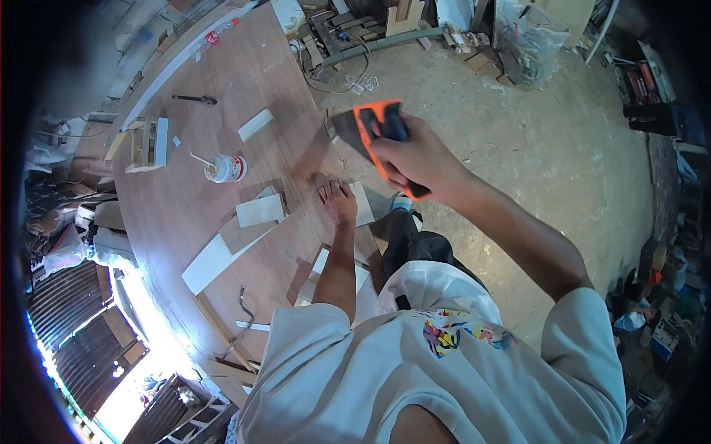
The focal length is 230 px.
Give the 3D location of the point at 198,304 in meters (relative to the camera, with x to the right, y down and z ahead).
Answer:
(-0.727, 0.322, 0.740)

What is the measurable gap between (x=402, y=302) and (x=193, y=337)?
1083 millimetres

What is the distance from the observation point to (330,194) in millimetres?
569

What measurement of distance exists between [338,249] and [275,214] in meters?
0.244

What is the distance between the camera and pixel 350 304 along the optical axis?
38.9 cm

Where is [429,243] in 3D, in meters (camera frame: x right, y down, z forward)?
(0.149, 0.034, 0.539)

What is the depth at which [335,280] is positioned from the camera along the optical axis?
16.13 inches

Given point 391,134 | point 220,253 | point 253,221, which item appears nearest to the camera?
point 391,134

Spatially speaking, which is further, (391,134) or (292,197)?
(292,197)

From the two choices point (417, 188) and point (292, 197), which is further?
point (292, 197)

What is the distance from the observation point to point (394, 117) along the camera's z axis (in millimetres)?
226

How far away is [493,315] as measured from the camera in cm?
45.9

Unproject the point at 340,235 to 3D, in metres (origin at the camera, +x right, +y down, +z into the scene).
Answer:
(-0.065, 0.013, 0.538)

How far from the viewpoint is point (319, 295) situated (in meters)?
0.377

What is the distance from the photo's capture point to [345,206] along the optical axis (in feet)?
1.888

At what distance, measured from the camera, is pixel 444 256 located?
1.748 ft

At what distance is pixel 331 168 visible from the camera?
612 millimetres

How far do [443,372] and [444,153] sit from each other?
225 millimetres

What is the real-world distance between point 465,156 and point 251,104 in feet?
4.046

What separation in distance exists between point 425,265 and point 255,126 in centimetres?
60.5

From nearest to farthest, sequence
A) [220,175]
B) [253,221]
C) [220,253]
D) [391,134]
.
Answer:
[391,134] < [220,175] < [253,221] < [220,253]

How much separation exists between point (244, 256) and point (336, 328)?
0.538 m
